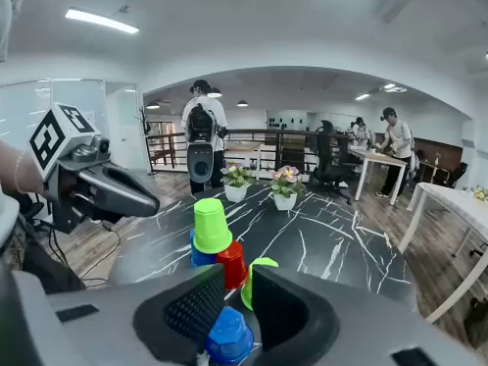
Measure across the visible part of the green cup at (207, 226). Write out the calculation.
True size ≈ 5.4 cm
Opposite edges: (195, 226), (227, 226)
Size in pixels = 227 − 195 = 32 px
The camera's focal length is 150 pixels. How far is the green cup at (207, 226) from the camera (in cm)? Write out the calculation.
Distance from the camera = focal length × true size / size in pixels = 150 × 5.4 / 32 = 25.3 cm
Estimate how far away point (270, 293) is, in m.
0.081
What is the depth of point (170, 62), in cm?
234.5
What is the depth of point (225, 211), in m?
0.517
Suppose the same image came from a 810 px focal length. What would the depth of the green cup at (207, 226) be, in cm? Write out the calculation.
Distance from the camera = focal length × true size / size in pixels = 810 × 5.4 / 32 = 136.7 cm
